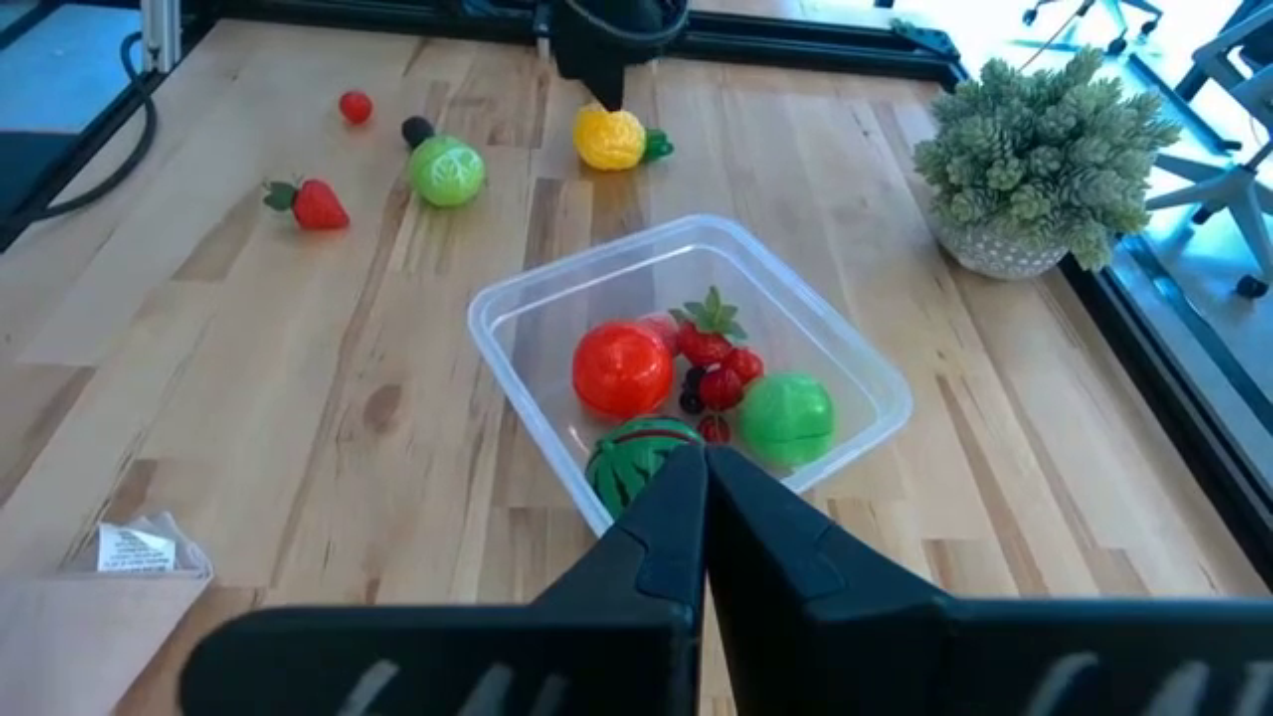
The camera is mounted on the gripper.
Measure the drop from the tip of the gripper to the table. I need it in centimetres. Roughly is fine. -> 22 centimetres
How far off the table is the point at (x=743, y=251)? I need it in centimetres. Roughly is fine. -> 7 centimetres
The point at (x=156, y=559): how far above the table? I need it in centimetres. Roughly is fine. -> 3 centimetres
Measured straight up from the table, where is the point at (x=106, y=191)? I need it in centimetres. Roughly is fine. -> 0 centimetres
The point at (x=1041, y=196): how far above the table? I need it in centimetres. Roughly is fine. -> 10 centimetres
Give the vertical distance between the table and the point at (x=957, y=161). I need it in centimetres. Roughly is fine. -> 10 centimetres
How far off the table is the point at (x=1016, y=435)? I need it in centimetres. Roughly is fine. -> 0 centimetres
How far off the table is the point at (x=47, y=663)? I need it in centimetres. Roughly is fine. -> 3 centimetres
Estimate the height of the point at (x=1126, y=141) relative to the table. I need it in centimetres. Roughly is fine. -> 13 centimetres
